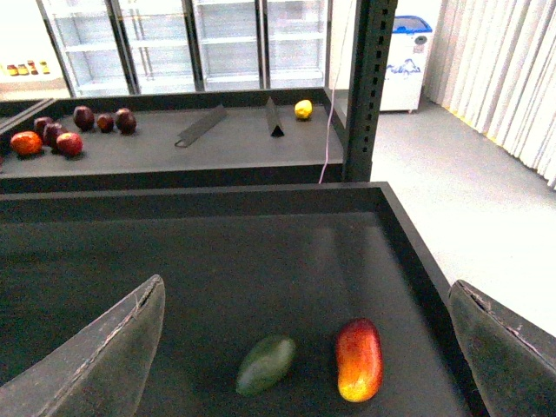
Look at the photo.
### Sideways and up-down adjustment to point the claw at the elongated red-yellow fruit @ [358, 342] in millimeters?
right: 103 and down: 328

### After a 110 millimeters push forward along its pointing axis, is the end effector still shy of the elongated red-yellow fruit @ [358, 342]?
Yes

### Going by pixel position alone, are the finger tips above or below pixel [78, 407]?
Above

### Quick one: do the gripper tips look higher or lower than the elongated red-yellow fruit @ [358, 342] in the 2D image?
Higher

